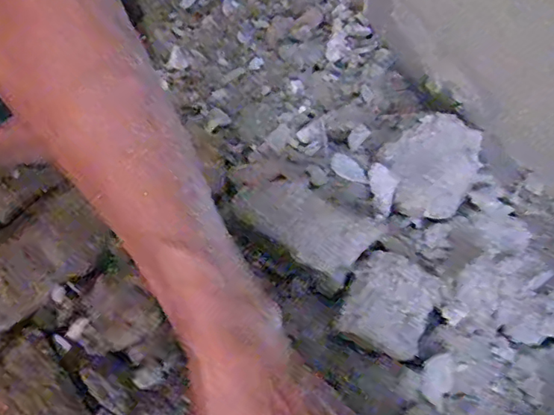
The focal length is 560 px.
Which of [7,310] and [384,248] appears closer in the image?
[384,248]

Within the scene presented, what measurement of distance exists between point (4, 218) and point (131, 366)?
0.567 ft

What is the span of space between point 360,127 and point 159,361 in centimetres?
24.5

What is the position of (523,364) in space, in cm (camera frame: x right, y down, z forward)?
(15.9, 10.1, 35.8)

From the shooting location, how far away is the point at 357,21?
553 millimetres

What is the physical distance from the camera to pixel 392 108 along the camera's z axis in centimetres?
46.7

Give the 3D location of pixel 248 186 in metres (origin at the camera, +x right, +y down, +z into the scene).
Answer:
(-0.023, -0.016, 0.442)

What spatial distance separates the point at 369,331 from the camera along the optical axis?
362 millimetres

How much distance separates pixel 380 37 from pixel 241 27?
6.62 inches

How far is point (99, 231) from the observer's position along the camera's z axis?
451 mm

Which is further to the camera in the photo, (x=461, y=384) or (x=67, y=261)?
(x=67, y=261)

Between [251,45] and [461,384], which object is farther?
[251,45]

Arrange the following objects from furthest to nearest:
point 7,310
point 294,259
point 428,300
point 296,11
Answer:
point 296,11
point 7,310
point 294,259
point 428,300

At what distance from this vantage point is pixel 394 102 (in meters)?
0.47

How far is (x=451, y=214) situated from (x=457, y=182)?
23 millimetres

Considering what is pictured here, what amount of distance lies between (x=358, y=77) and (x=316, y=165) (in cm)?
11.0

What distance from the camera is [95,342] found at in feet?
1.33

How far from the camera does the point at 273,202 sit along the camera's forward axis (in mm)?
424

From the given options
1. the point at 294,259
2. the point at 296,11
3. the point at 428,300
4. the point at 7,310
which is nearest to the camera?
the point at 428,300

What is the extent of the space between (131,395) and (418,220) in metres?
0.23

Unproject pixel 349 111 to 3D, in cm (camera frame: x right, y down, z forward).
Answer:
(6.4, -8.4, 48.6)

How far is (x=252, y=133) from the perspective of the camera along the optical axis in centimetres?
50.6

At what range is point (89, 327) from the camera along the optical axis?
413mm
